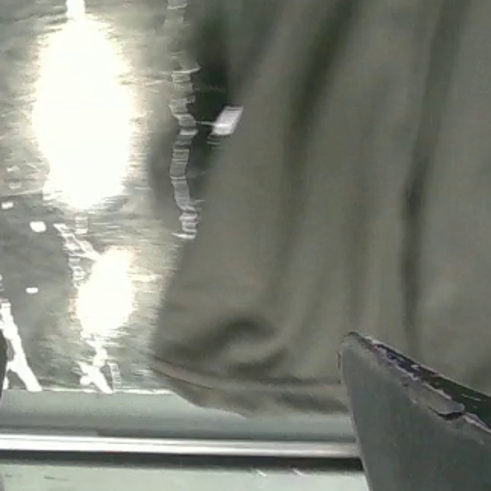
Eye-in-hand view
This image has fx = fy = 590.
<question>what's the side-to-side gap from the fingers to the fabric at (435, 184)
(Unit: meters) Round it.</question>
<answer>Right: 0.10 m.</answer>
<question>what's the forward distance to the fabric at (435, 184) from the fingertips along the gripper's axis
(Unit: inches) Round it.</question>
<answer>4 in.</answer>
